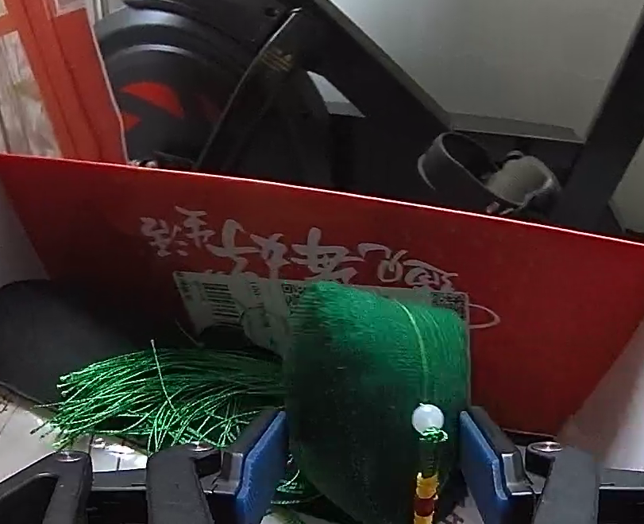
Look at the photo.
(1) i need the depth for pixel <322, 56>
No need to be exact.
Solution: 68 cm or so.
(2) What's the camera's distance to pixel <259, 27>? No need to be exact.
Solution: Roughly 67 cm.
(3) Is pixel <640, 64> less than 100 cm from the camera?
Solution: yes
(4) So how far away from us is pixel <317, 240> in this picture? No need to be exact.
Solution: Looks like 22 cm.
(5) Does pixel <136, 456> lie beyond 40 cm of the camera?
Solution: no
